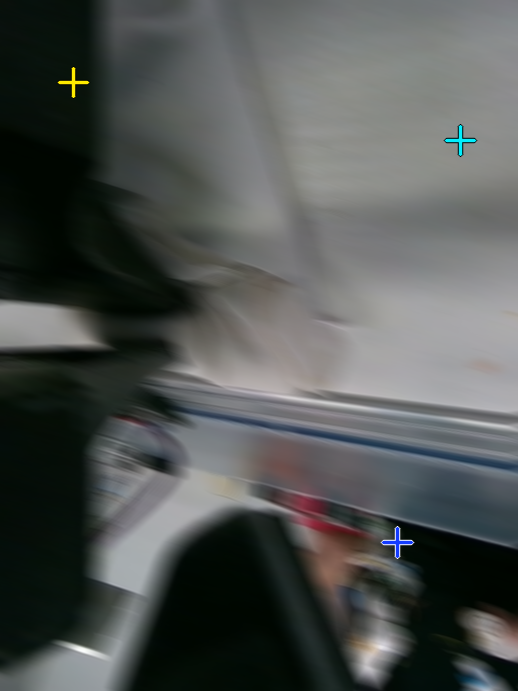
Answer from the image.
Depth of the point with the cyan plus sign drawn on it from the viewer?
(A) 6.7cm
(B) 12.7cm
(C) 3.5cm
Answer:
(A)
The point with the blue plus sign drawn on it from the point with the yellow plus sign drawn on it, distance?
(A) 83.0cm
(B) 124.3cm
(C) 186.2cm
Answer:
(A)
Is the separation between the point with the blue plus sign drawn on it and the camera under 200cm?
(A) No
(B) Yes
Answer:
(B)
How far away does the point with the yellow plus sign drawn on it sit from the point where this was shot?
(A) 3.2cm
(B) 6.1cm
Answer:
(A)
